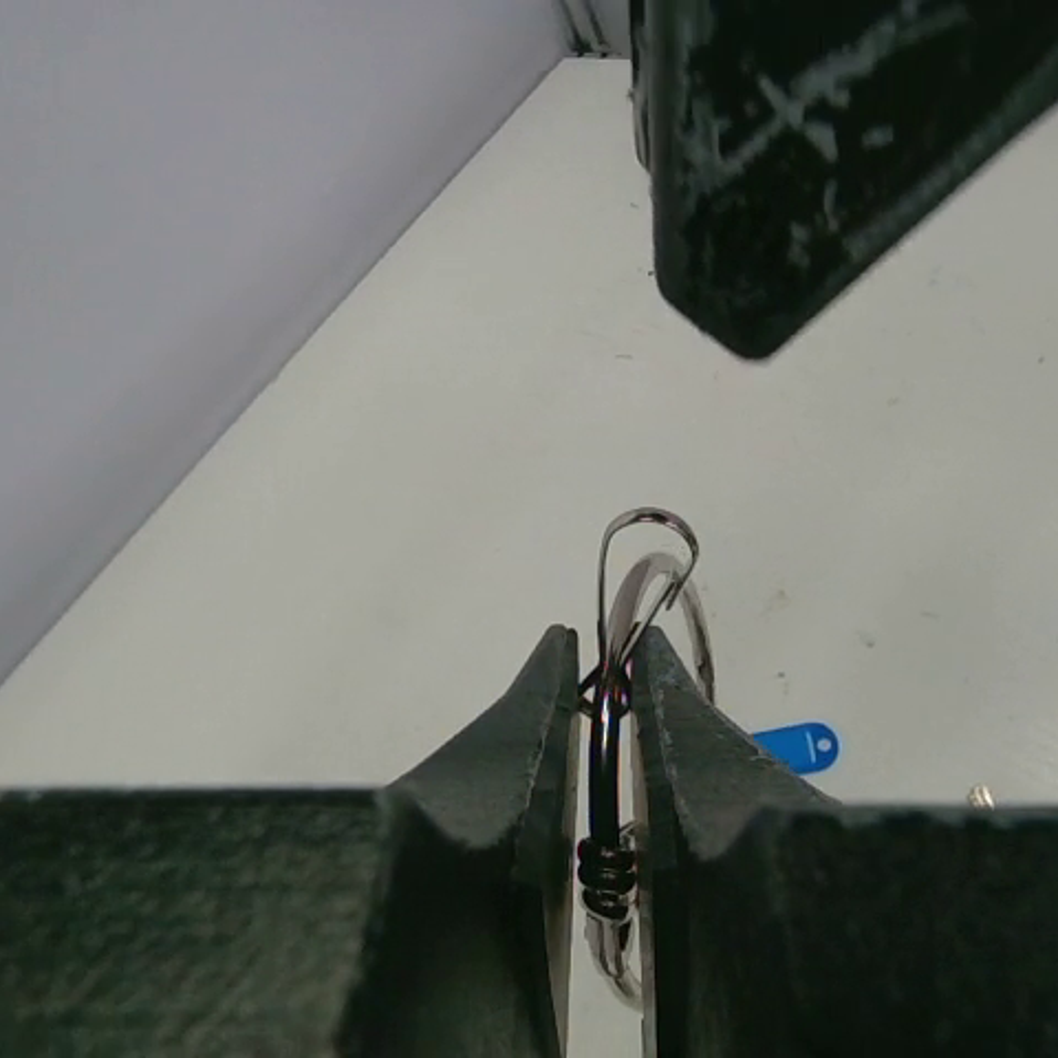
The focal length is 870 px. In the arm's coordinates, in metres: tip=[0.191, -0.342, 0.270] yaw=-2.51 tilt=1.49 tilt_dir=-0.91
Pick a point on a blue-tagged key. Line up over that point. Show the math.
Blue-tagged key: pixel (805, 748)
Spot straight below the gripper: (828, 924)
Offset right in the image: about 0.000 m
Offset up in the image: about 0.072 m
Image right, in the arm's axes = (cos(yaw), sin(yaw)) = (cos(-2.51), sin(-2.51)) = (-0.807, -0.590)
Image up, in the arm's axes = (-sin(yaw), cos(yaw)) = (0.590, -0.807)
Move = offset right * image right + offset up * image up = 0.000 * (-0.807, -0.590) + 0.072 * (0.590, -0.807) = (0.042, -0.058) m
Target = tip + move = (0.191, -0.342) + (0.042, -0.058) = (0.233, -0.400) m
Length of the move = sqrt(0.042^2 + (-0.058)^2) = 0.072 m
Lined up already (within 0.02 m)? 0.072 >= 0.02, so no
